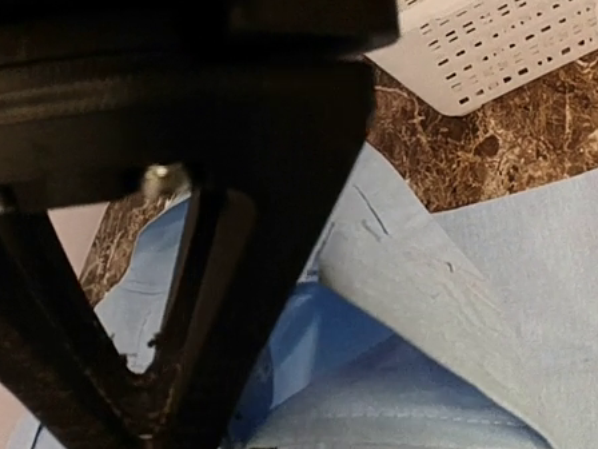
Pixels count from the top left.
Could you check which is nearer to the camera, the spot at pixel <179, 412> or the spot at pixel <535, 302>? spot at pixel <179, 412>
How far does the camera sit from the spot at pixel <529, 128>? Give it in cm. 24.7
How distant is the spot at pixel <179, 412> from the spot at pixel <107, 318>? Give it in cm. 36.2
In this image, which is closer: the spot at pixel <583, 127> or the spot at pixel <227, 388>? spot at pixel <227, 388>
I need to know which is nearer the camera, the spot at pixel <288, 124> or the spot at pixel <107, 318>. spot at pixel <288, 124>
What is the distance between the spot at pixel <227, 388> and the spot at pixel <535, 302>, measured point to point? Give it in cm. 17.6
